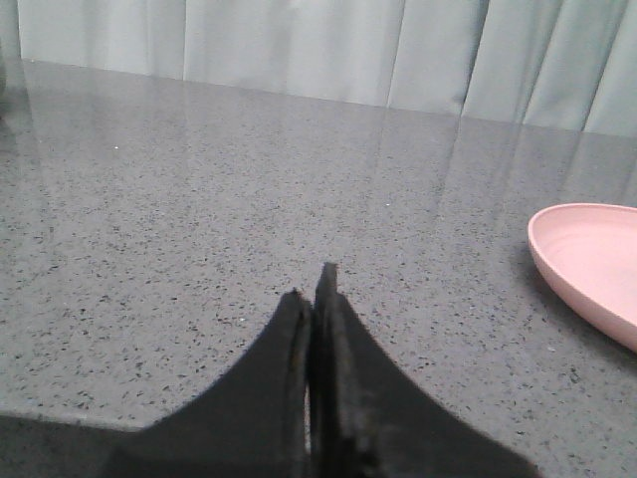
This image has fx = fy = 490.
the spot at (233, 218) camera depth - 0.347 metres
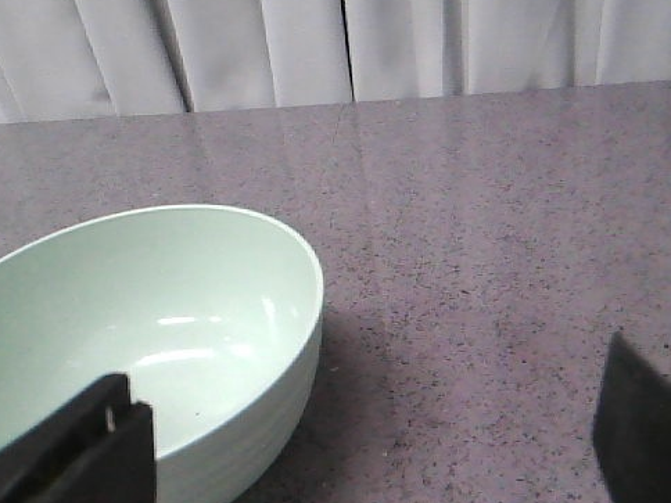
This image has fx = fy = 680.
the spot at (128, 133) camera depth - 0.773 metres
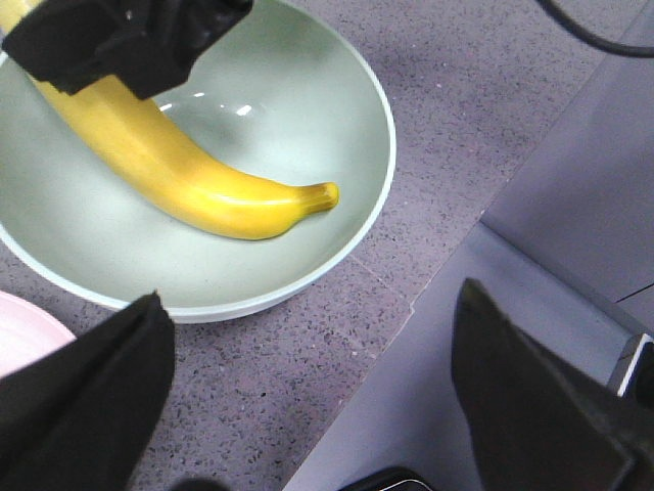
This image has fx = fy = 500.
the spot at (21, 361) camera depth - 0.255 metres
